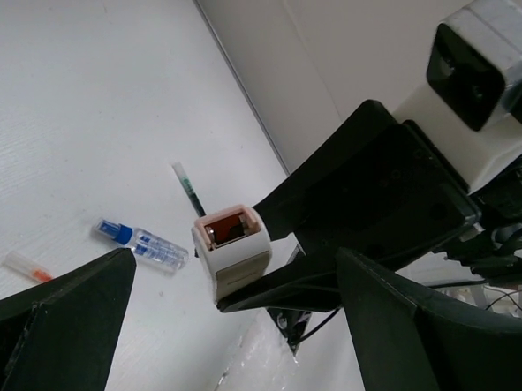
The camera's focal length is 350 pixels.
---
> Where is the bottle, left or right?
left
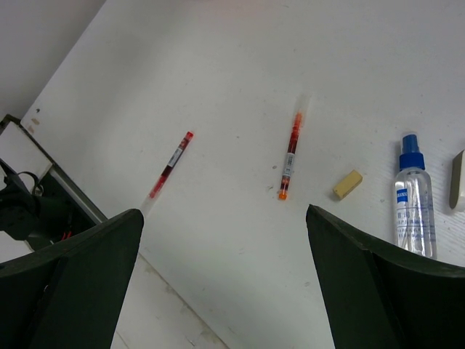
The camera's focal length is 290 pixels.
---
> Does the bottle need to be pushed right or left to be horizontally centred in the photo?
left
